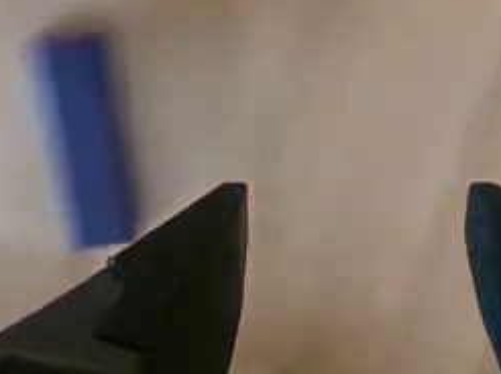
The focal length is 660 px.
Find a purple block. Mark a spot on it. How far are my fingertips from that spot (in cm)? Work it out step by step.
Where the fingertips would meet: pixel (353, 210), depth: about 11.0 cm
Purple block: pixel (78, 137), depth: about 21.3 cm
Ahead = object depth - fingertip depth = 21.3 - 11.0 = 10.3 cm
Right of the fingertips: about -7.9 cm
Down from the fingertips: about -0.6 cm
Straight-line distance = sqrt(ahead^2 + right^2 + down^2) = sqrt(10.3^2 + (-7.9)^2 + (-0.6)^2) = 13.0 cm
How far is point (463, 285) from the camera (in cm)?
26.2
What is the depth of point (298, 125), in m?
0.233
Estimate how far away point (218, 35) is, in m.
0.223
